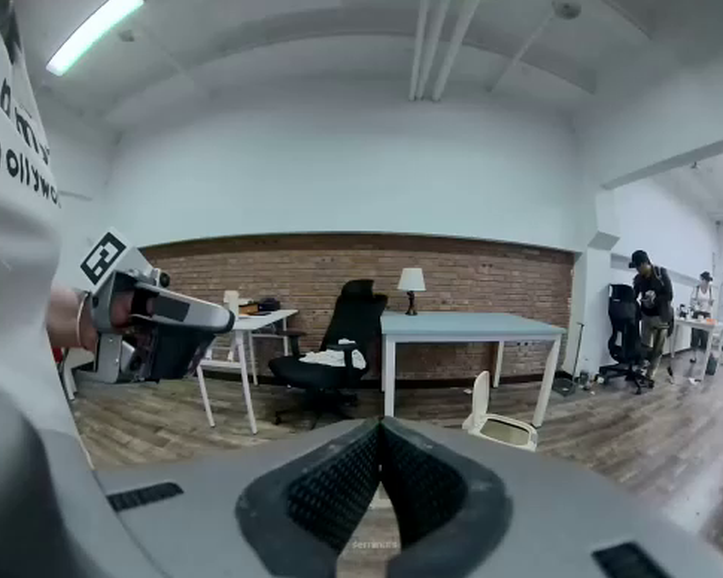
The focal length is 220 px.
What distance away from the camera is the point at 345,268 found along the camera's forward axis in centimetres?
198.6

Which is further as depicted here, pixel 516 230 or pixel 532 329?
pixel 516 230

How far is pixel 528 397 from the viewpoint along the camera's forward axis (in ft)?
5.316

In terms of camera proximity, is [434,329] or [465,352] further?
[465,352]

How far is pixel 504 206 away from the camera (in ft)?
5.800

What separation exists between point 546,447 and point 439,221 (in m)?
1.881

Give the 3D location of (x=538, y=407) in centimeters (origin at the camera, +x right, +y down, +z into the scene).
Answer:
(126.0, 83.4, 118.8)

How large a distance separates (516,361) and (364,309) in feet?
5.535

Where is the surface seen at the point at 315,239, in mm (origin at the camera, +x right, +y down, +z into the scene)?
(-414, -447, 1989)

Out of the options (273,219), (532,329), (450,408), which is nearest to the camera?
(532,329)

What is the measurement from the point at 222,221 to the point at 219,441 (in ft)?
5.919

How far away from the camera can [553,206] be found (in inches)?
68.21

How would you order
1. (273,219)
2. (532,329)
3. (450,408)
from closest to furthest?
(532,329), (450,408), (273,219)

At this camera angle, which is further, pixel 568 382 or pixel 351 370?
pixel 568 382

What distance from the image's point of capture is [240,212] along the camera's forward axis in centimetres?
190.1

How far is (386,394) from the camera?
121.6cm

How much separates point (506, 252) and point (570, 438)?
1681 mm

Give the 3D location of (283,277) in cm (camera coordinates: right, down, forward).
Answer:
(-70.6, -10.6, 201.5)

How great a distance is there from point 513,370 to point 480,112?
8.676 ft

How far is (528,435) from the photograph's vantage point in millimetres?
691

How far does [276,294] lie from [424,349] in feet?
4.775

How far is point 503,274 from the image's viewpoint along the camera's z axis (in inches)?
75.47

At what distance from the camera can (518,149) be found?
1735 mm
